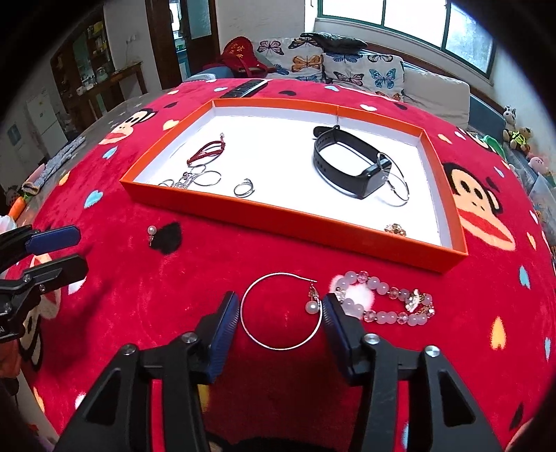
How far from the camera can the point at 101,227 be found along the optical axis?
6.39 inches

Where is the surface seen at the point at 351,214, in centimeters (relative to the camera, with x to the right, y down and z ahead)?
(5.7, -2.0, 16.0)

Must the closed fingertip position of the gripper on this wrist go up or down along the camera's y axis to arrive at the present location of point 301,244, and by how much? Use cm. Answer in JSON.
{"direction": "up", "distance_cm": 3.3}

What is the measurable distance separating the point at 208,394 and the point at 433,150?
0.941 ft

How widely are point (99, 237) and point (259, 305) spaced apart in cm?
17.2

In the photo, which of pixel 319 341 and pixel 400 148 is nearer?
pixel 319 341

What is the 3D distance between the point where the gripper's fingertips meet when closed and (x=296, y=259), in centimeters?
2.9

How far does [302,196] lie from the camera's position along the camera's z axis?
172mm

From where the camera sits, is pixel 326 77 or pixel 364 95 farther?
pixel 326 77

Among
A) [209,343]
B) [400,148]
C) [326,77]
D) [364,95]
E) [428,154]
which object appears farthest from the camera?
[326,77]

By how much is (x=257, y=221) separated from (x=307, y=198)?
0.05 meters

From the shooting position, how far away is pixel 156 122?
288mm

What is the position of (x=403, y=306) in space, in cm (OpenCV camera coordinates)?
(8.2, 4.3, 11.9)

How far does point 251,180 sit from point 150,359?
0.16 metres

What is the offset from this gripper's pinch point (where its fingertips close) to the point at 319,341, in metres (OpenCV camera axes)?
(0.022, 0.021, -0.018)

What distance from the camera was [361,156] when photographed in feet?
0.67

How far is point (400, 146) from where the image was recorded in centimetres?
21.7

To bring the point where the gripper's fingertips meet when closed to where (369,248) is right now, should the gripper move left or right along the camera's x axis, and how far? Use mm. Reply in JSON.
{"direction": "right", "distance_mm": 58}

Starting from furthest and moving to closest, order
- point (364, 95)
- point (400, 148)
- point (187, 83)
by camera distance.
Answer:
point (187, 83), point (364, 95), point (400, 148)

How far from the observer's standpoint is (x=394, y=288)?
12.4 centimetres

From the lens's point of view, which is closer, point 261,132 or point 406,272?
point 406,272

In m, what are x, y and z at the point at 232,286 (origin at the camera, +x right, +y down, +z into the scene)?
(-0.029, 0.029, 0.131)

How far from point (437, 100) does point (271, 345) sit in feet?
5.86

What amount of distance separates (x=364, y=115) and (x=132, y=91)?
306.5 cm

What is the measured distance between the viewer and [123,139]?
0.873 ft

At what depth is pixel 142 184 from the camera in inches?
5.92

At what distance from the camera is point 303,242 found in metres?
0.15
